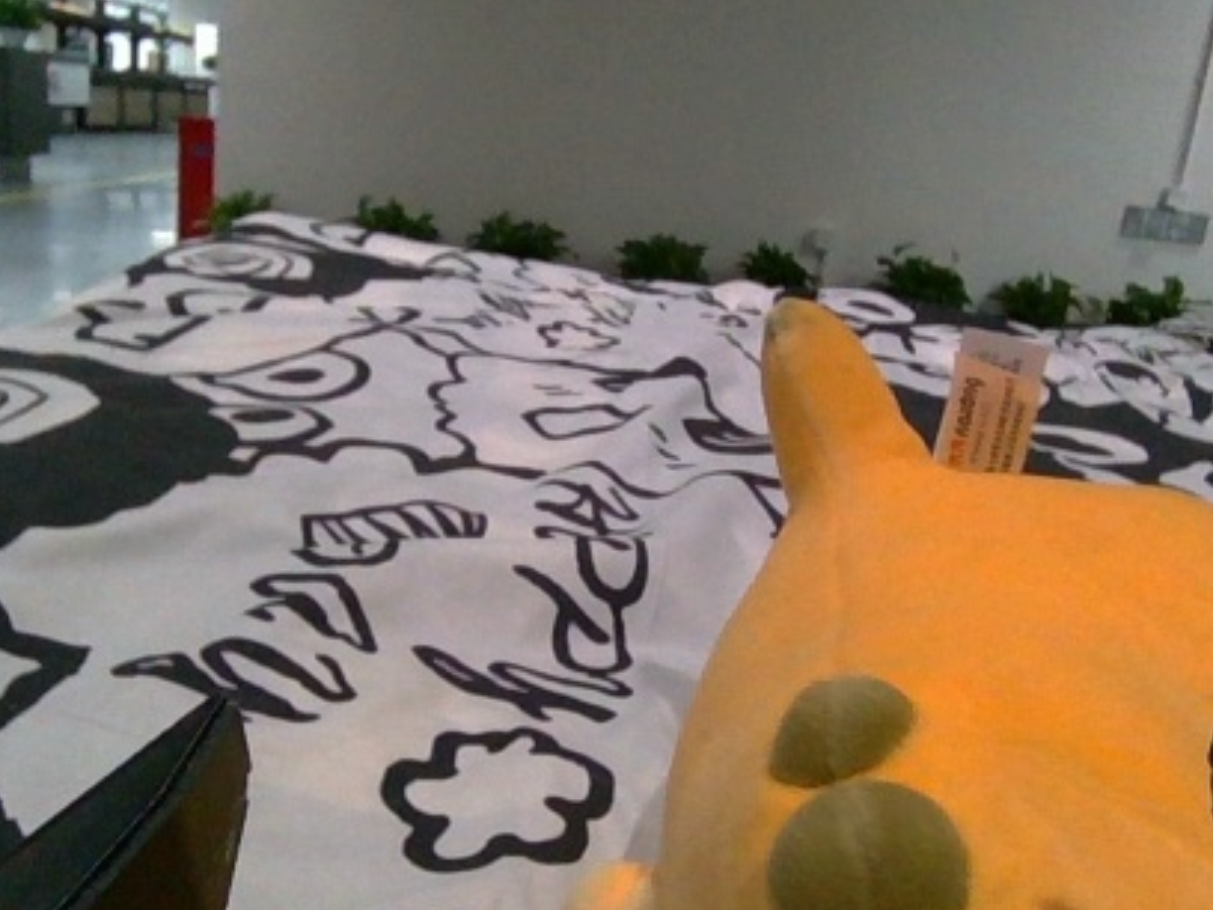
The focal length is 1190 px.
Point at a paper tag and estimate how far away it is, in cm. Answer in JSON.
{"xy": [997, 364], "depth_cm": 27.5}
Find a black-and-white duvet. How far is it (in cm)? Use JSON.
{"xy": [423, 498], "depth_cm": 56.6}
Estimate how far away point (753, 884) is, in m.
0.139
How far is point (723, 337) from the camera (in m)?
0.955
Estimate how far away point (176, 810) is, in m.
0.086
